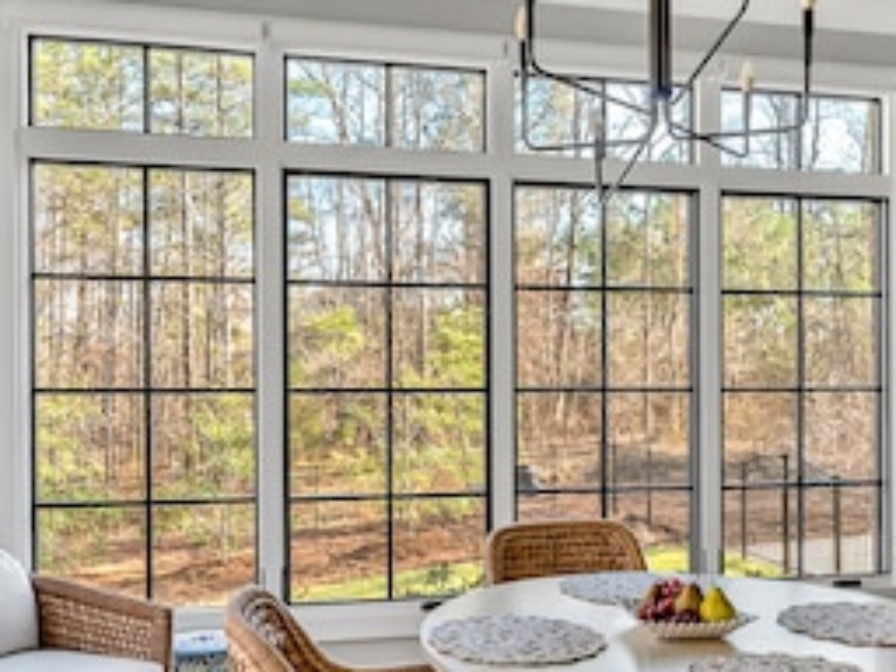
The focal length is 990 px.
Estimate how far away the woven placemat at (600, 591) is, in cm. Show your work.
Edge pixels: (559, 580), (652, 584)
Actual span ≈ 24.1 cm
Span in the image = sqrt((652 - 559)^2 + (584 - 580)^2) = 93 px
Distance = focal length * actual span / span in the image = 990 * 24.1 / 93 = 256.5 cm
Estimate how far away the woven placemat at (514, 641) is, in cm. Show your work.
Edge pixels: (424, 639), (605, 644)
Actual span ≈ 37.0 cm
Span in the image = sqrt((605 - 424)^2 + (644 - 639)^2) = 181 px
Distance = focal length * actual span / span in the image = 990 * 37.0 / 181 = 202.4 cm
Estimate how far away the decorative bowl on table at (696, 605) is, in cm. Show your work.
Edge pixels: (634, 616), (745, 616)
Actual span ≈ 23.3 cm
Span in the image = 745 - 634 = 111 px
Distance = focal length * actual span / span in the image = 990 * 23.3 / 111 = 207.8 cm
